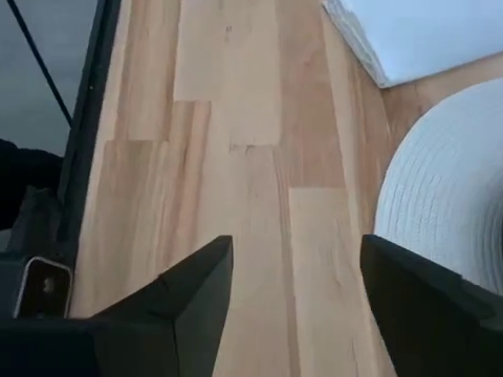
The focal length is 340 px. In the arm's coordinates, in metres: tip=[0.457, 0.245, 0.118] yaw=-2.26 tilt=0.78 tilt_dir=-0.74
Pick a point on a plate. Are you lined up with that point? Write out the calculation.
Plate: pixel (451, 169)
Going straight down, the gripper lands at: (270, 295)
Offset right in the picture ≈ 0.142 m
Offset up in the picture ≈ 0.098 m
Picture right, in the arm's axes = (cos(yaw), sin(yaw)) = (cos(-2.26), sin(-2.26)) = (-0.636, -0.772)
Picture up, in the arm's axes = (-sin(yaw), cos(yaw)) = (0.772, -0.636)
Move = offset right * picture right + offset up * picture up = 0.142 * (-0.636, -0.772) + 0.098 * (0.772, -0.636) = (-0.015, -0.172) m
New position = tip + move = (0.457, 0.245) + (-0.015, -0.172) = (0.442, 0.073) m
Distance to move = sqrt((-0.015)^2 + (-0.172)^2) = 0.173 m
Lined up (within 0.02 m)? 0.173 >= 0.02, so no
